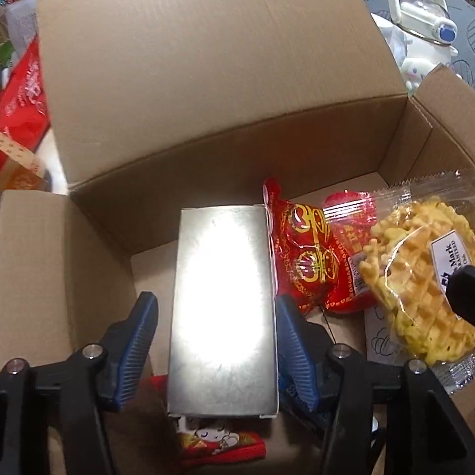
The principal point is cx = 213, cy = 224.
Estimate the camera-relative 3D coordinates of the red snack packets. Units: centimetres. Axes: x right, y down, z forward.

(5.5, 2.2, 15.0)

